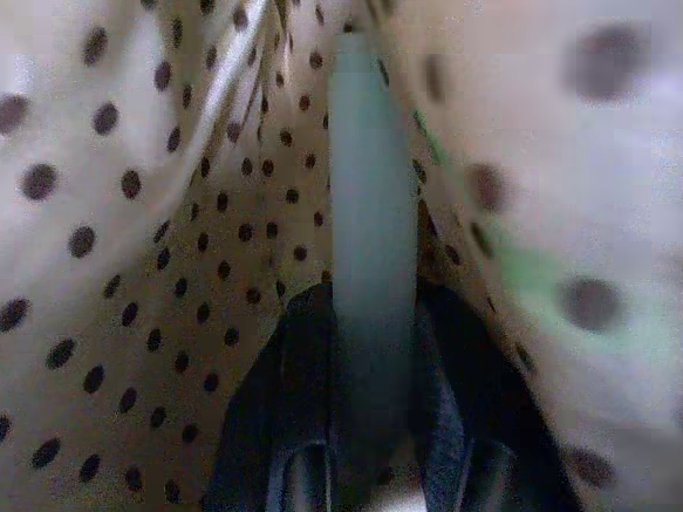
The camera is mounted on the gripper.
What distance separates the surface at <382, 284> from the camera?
7.5 centimetres
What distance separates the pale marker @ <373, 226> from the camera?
7.4 centimetres
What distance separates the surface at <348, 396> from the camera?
7.7 centimetres
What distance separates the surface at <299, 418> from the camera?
6.1 centimetres
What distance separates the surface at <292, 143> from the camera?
11.4 centimetres
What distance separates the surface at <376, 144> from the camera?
7.4 centimetres
